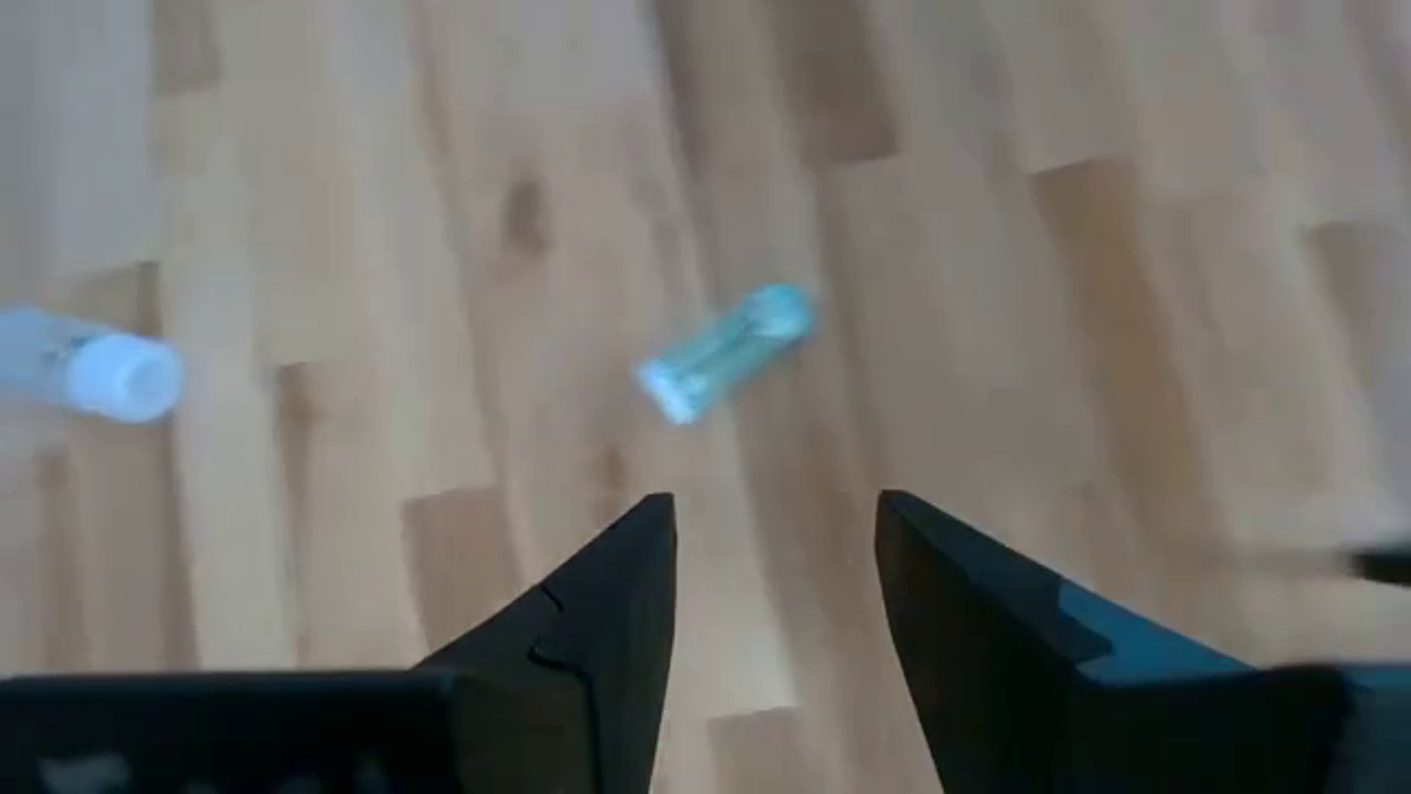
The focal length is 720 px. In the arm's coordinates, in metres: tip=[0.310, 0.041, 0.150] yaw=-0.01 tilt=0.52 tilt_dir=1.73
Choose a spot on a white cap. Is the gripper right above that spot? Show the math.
White cap: pixel (124, 376)
Where the gripper would land: (790, 513)
Offset right in the image ≈ -0.243 m
Offset up in the image ≈ 0.048 m
Image right, in the arm's axes = (cos(yaw), sin(yaw)) = (cos(-0.01), sin(-0.01)) = (1.000, -0.010)
Image up, in the arm's axes = (-sin(yaw), cos(yaw)) = (0.010, 1.000)
Move = offset right × image right + offset up × image up = -0.243 × (1.000, -0.010) + 0.048 × (0.010, 1.000) = (-0.243, 0.050) m
Goal = tip + move = (0.310, 0.041) + (-0.243, 0.050) = (0.067, 0.091) m
Length of the move = √((-0.243)² + 0.050²) = 0.248 m
Lined up (within 0.02 m)? 0.248 ≥ 0.02, so no
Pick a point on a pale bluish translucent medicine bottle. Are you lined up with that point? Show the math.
Pale bluish translucent medicine bottle: pixel (688, 376)
Where the gripper would land: (790, 513)
Offset right in the image ≈ -0.035 m
Offset up in the image ≈ 0.048 m
Image right, in the arm's axes = (cos(yaw), sin(yaw)) = (cos(-0.01), sin(-0.01)) = (1.000, -0.010)
Image up, in the arm's axes = (-sin(yaw), cos(yaw)) = (0.010, 1.000)
Move = offset right × image right + offset up × image up = -0.035 × (1.000, -0.010) + 0.048 × (0.010, 1.000) = (-0.035, 0.048) m
Goal = tip + move = (0.310, 0.041) + (-0.035, 0.048) = (0.275, 0.089) m
Length of the move = √((-0.035)² + 0.048²) = 0.059 m
Lined up (within 0.02 m)? 0.059 ≥ 0.02, so no
